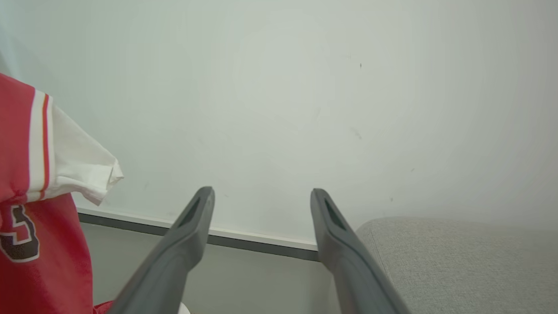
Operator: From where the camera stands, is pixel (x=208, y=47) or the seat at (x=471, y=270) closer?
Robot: seat at (x=471, y=270)
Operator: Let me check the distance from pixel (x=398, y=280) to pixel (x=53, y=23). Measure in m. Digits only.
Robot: 1.010
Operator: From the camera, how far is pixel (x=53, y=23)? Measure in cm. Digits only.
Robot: 64.7
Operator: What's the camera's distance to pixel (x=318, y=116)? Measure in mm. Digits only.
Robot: 648
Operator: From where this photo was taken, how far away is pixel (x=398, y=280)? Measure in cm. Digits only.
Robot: 31.7
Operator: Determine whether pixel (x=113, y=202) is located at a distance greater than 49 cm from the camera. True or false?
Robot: true
